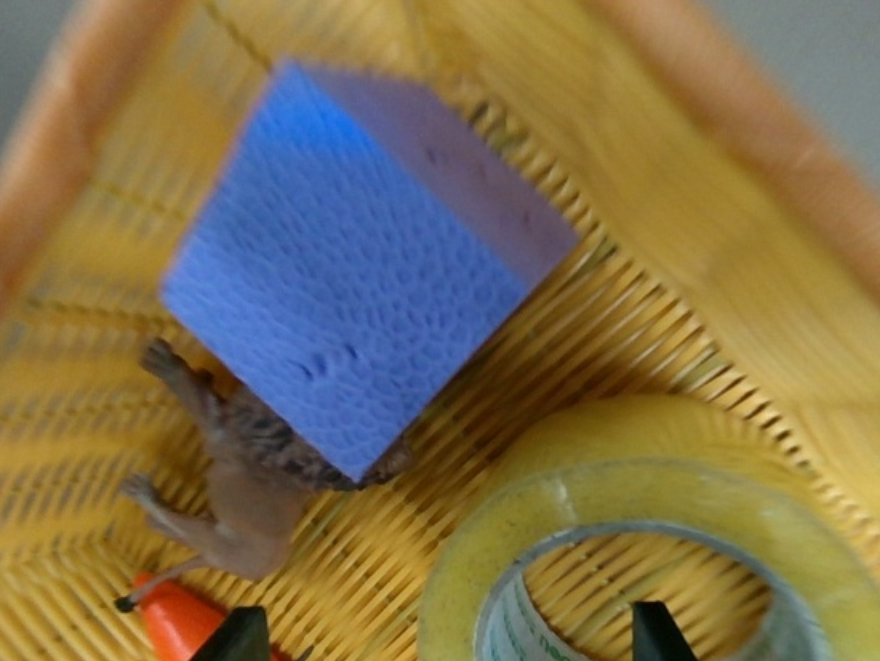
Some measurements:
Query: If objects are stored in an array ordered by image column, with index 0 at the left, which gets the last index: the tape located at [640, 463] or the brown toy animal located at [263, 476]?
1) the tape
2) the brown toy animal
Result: 1) the tape
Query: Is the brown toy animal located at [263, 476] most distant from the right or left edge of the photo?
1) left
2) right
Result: 2) right
